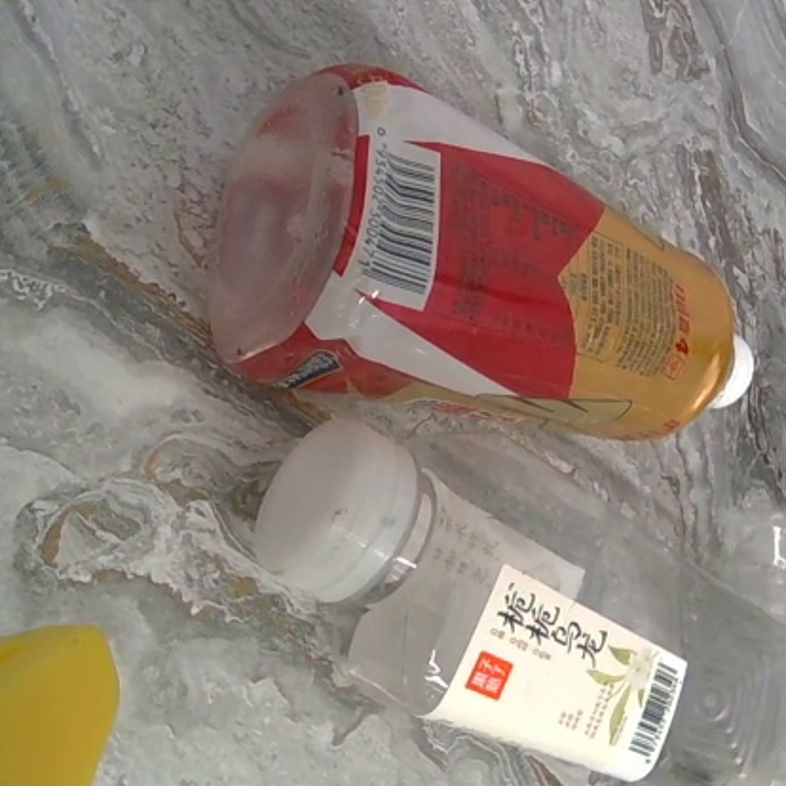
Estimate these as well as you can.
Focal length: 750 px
Query: If you pan a magnifier upward starting at the photo's bottom edge, which of the white label located at (553, 680) or the white cap located at (342, 500) does it pass over first?
(1) the white label (2) the white cap
Result: (1) the white label
Query: To shift a digital zoom from framing the white cap located at (342, 500) to framing the white label located at (553, 680), which horizontal direction must the view pan in the image, left or right?
(1) left (2) right
Result: (2) right
Query: If the white label located at (553, 680) slides left in the image, does the sideways gap between it and the white cap located at (342, 500) get smaller?
(1) no (2) yes
Result: (2) yes
Query: If this image were a map with north pointing up, which of the red label located at (490, 673) or the white cap located at (342, 500) would lie further north?
(1) the red label (2) the white cap
Result: (2) the white cap
